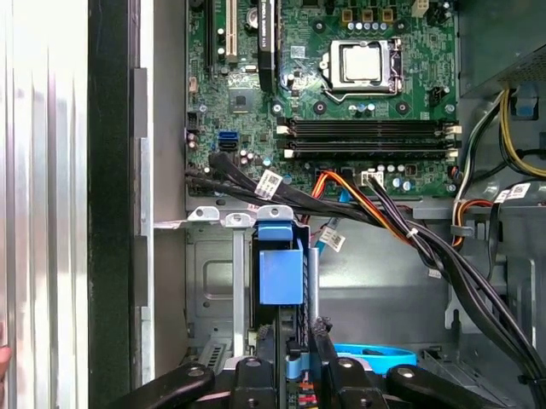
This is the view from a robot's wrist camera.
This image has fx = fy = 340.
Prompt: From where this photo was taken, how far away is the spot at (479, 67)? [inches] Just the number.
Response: 11.3

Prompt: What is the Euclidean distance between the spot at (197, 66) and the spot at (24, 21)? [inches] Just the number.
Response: 7.0

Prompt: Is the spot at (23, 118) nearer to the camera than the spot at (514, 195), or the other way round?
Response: spot at (514, 195)

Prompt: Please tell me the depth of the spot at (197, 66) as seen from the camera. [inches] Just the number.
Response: 11.9

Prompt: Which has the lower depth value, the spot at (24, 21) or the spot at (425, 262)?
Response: spot at (425, 262)

